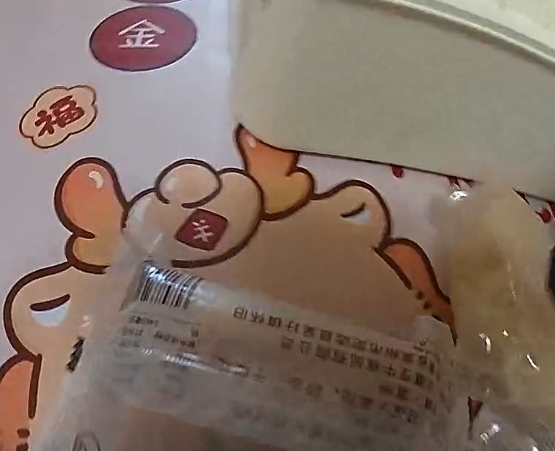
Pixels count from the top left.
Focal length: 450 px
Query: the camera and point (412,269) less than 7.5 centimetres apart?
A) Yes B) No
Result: B) No
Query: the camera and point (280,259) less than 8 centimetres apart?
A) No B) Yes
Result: A) No
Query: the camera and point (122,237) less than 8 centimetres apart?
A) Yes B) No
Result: B) No
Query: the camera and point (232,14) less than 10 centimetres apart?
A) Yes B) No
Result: B) No
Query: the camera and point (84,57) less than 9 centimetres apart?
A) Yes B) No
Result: B) No
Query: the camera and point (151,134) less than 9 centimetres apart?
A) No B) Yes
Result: A) No
